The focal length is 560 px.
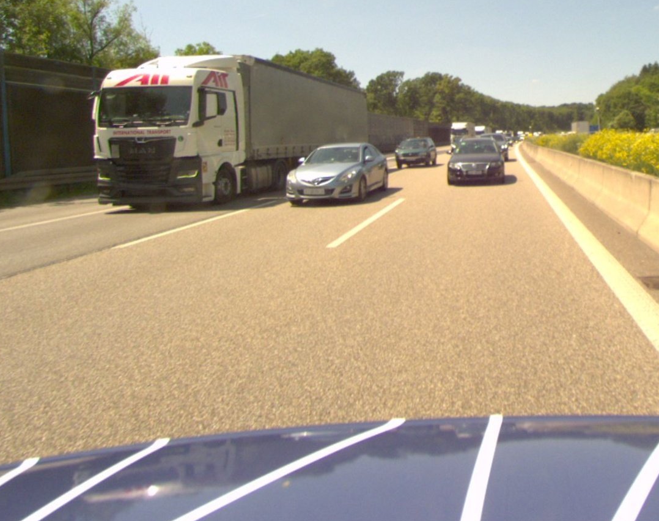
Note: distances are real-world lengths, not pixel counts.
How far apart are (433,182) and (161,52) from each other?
2867 centimetres

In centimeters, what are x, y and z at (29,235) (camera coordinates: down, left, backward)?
(-71, 557, -1341)

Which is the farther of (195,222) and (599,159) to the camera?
(195,222)

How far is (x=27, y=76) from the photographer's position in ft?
70.7

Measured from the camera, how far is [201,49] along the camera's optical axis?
140 ft

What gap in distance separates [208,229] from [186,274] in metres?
4.01

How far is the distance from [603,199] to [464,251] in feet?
12.7

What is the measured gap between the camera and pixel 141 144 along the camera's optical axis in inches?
568

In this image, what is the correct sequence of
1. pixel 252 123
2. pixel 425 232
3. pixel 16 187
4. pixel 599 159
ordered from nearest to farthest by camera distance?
pixel 425 232
pixel 599 159
pixel 252 123
pixel 16 187

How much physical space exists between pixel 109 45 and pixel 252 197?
24.3 metres

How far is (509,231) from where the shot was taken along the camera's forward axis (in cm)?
905

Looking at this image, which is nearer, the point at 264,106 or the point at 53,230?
the point at 53,230

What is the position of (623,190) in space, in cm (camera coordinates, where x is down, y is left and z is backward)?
(-99, -471, -812)

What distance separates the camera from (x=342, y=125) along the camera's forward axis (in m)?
24.6

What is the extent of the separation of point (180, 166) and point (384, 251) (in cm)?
748

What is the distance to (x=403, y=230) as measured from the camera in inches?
397

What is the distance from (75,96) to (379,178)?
13.6 m

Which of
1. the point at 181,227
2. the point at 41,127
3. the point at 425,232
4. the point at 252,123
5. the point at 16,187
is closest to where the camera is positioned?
the point at 425,232

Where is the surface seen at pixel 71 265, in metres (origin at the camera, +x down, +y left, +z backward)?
(-0.07, 3.48, -9.75)

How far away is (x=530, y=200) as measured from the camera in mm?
12827

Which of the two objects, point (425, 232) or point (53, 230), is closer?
point (425, 232)

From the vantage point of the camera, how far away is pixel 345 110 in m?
24.9

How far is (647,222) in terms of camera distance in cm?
683
